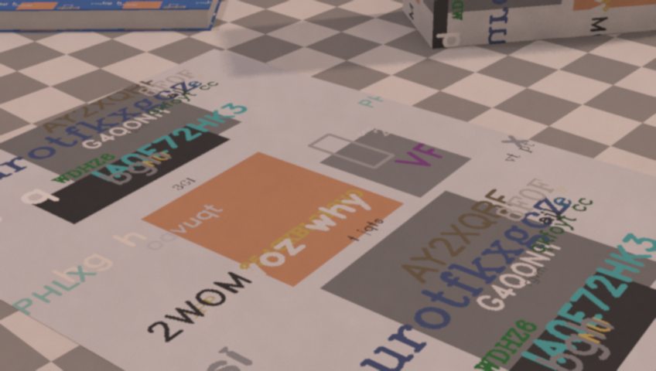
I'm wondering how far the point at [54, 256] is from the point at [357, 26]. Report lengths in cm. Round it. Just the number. 26
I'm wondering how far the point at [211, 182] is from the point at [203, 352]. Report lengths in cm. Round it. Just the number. 11
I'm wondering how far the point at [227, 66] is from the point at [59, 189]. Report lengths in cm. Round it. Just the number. 14
